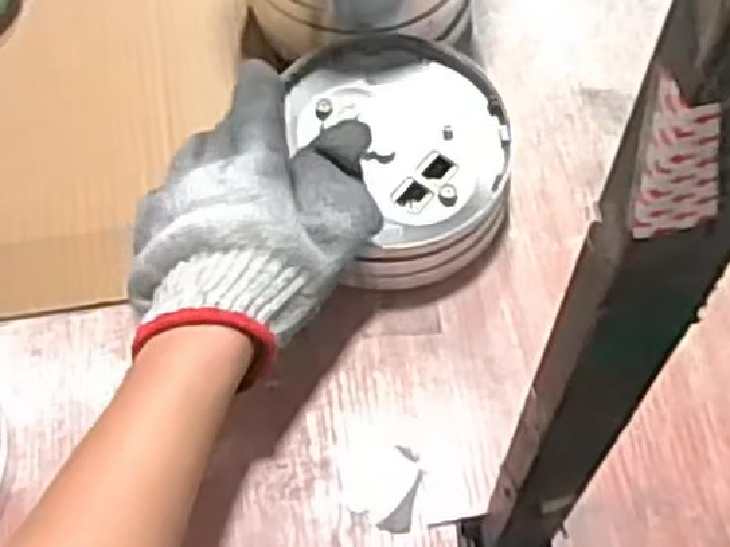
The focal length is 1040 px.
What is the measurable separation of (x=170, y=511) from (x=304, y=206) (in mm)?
162

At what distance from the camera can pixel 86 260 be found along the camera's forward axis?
0.587 metres

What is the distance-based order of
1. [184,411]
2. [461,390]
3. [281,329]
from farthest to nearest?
1. [461,390]
2. [281,329]
3. [184,411]

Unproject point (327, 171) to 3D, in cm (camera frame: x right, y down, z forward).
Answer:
(-1.9, -5.0, 50.8)

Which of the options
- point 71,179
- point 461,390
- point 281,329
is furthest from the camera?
point 71,179

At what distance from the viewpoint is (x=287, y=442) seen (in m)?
0.529

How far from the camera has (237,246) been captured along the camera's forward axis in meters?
0.479

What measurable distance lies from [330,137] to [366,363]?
123 mm

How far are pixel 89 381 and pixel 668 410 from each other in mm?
302

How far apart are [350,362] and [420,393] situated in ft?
0.133

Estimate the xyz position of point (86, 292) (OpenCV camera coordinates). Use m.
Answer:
(-0.157, 0.011, 0.582)

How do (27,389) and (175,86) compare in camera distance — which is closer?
(27,389)

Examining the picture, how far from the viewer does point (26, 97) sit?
0.632 metres

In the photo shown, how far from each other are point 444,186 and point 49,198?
9.05 inches

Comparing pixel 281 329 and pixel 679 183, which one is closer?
pixel 679 183

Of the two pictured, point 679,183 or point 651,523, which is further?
point 651,523

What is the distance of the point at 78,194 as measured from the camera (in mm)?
602

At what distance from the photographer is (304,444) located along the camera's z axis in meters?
0.528

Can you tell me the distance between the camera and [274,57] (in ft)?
2.122

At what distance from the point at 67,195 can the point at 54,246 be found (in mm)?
33

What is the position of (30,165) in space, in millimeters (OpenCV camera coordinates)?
(-198, -64, 610)

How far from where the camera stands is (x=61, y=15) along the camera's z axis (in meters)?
0.660

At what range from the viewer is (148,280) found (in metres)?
0.500
